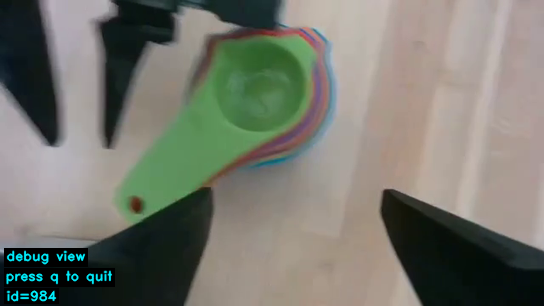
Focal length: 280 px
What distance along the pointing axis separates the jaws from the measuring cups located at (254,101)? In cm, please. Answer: 6.1
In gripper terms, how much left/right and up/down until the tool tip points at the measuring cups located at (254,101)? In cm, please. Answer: left: 2.1, then up: 2.8
